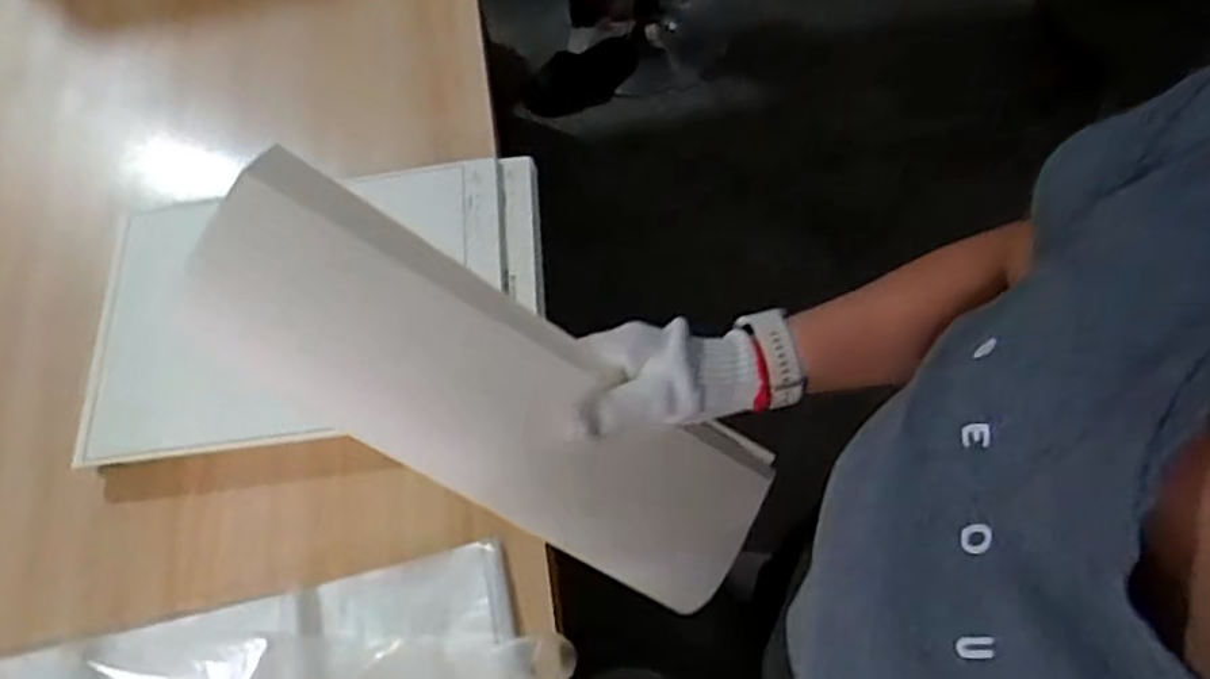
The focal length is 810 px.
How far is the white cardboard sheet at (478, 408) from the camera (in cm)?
48.0
